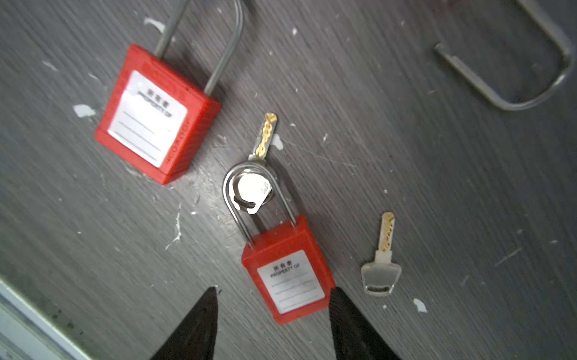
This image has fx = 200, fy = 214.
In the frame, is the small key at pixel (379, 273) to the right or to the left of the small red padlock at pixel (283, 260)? Right
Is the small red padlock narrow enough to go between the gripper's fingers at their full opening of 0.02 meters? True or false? False
